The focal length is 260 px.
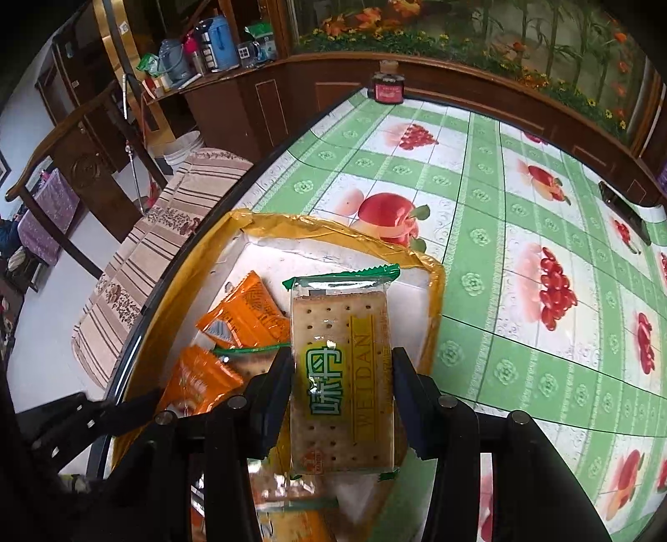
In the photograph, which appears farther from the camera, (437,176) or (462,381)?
(437,176)

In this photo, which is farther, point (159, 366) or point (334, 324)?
point (159, 366)

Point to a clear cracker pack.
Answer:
[340,375]

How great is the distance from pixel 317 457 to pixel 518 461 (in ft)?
0.262

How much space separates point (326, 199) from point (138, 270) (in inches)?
20.99

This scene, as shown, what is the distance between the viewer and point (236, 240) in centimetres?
21.5

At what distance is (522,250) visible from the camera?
8.36 inches

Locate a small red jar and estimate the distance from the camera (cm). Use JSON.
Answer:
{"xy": [388, 87], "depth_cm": 35.1}

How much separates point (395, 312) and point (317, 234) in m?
0.086

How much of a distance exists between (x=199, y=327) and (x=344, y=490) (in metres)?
0.159

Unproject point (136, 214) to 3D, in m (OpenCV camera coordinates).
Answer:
(-0.626, -0.224, 0.581)

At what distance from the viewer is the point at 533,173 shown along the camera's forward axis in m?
0.275

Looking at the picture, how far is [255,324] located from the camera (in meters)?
0.160

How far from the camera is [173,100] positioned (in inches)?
42.72

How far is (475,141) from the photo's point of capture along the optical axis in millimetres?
314

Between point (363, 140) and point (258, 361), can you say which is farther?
point (363, 140)

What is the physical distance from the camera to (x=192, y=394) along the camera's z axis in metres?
0.124

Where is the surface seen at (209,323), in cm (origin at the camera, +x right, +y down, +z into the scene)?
(-9.8, 2.7, 17.3)

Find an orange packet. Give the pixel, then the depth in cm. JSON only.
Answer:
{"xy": [245, 313], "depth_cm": 16.7}

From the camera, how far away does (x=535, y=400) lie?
5.78 inches

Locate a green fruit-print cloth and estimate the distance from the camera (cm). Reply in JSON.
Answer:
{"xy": [521, 258], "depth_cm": 20.8}
